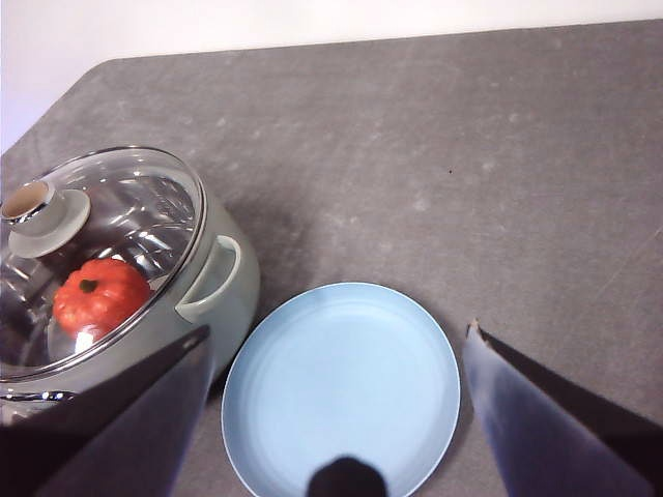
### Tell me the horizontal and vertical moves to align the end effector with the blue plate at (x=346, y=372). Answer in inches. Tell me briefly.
Move 0.3 inches right and 7.1 inches down.

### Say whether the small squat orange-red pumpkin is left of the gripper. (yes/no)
yes

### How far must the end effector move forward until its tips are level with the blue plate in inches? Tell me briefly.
9.0 inches forward.

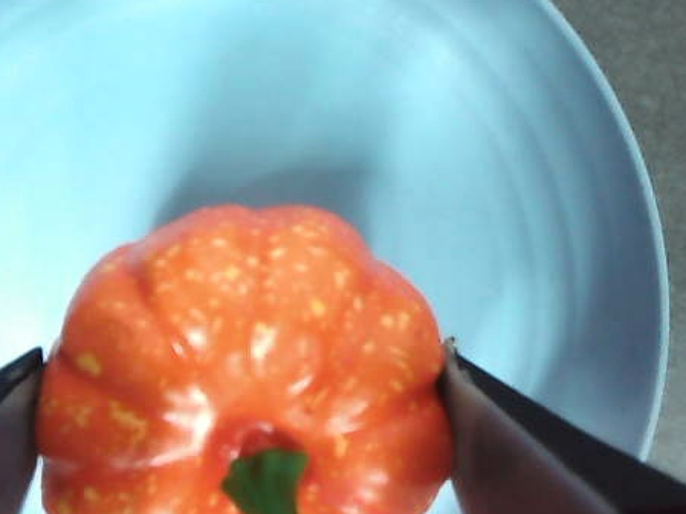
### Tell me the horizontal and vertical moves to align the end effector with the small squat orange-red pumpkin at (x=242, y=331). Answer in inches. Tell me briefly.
Move 0.0 inches left and 0.8 inches up.

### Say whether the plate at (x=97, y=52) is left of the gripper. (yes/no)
yes

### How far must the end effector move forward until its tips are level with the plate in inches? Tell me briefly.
2.3 inches forward.

